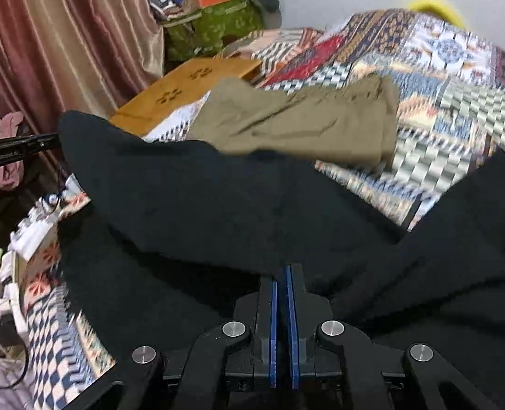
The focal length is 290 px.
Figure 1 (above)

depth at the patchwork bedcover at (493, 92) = 13.3 inches
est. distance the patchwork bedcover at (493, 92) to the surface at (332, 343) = 21.1 inches
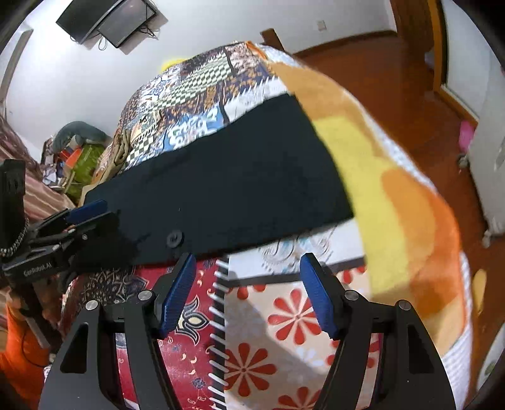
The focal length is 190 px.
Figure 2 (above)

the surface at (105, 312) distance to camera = 2.4 inches
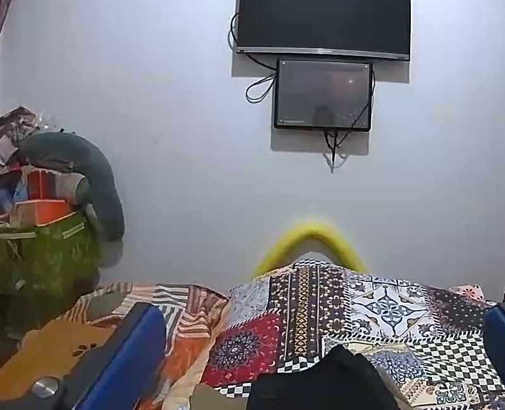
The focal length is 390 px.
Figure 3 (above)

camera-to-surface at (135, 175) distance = 68.3 inches
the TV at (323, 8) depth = 56.9 inches
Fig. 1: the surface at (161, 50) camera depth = 59.6 inches
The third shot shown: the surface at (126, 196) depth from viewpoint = 69.1 inches
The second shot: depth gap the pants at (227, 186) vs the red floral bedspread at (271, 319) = 2.3 inches
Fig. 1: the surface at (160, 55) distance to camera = 59.8 inches
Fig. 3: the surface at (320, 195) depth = 65.5 inches
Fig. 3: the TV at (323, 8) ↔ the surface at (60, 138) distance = 49.8 inches
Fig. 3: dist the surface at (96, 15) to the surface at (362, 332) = 70.3 inches
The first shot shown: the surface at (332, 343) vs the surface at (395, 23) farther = the surface at (395, 23)
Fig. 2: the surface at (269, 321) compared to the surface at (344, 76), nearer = the surface at (269, 321)
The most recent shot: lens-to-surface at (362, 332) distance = 29.5 inches
